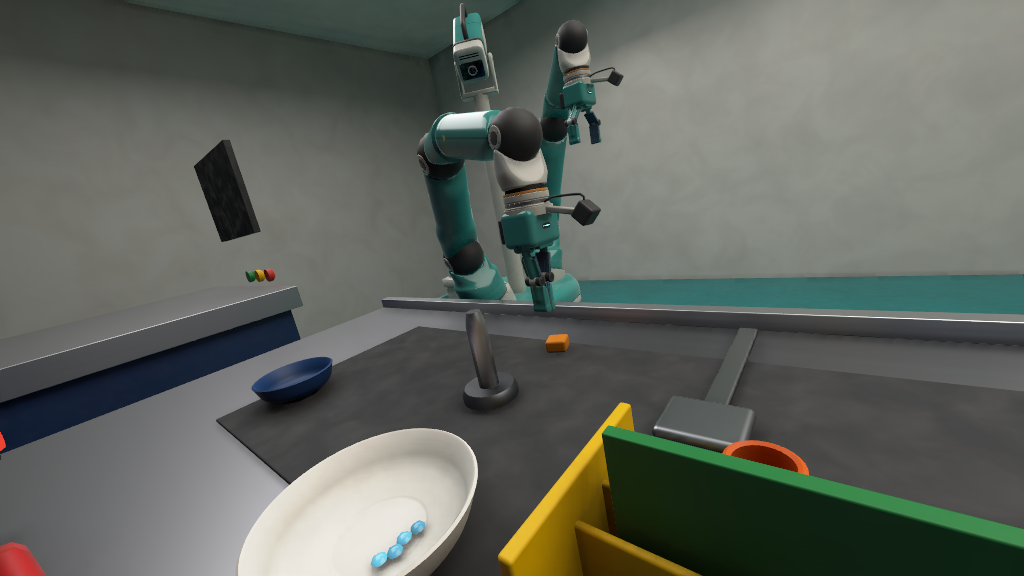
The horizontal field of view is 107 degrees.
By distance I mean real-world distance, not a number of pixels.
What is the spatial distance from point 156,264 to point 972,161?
20.318 feet

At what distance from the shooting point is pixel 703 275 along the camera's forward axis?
3906mm

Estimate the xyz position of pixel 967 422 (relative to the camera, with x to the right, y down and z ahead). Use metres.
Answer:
(0.340, 0.100, 0.285)

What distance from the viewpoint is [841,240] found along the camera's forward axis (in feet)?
10.35

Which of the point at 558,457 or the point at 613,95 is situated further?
the point at 613,95

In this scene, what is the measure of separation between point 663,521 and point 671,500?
0.047 feet

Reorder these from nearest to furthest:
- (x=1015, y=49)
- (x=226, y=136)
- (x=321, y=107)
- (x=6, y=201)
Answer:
(x=1015, y=49) → (x=6, y=201) → (x=226, y=136) → (x=321, y=107)

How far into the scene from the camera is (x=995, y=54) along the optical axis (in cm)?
242.2

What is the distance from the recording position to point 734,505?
149mm

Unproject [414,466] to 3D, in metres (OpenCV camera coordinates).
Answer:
(-0.086, 0.157, 0.335)

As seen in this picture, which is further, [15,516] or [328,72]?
[328,72]

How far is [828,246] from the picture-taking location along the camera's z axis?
126.64 inches

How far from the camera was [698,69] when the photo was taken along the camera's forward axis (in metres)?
3.42

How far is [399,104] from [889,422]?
558.8 cm

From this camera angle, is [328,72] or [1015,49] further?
[328,72]

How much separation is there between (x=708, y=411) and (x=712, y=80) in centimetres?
396.0

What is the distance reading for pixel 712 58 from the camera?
3330 millimetres

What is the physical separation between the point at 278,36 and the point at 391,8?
1190 millimetres

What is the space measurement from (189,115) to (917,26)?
5647mm

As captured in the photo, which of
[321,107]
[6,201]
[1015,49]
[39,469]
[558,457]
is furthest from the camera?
[321,107]

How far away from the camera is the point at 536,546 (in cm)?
16.7

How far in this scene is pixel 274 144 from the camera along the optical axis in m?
3.86

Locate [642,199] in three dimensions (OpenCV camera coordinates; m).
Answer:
(1.392, -0.944, 4.062)
